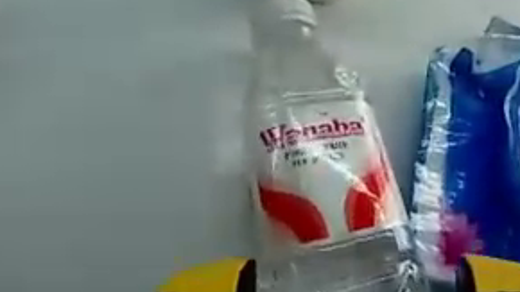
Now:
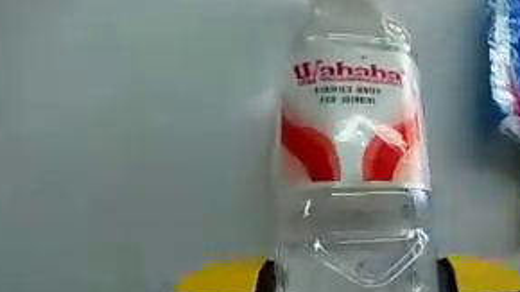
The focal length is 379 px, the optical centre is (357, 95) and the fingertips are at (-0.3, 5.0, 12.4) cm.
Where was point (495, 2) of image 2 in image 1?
[435, 105]
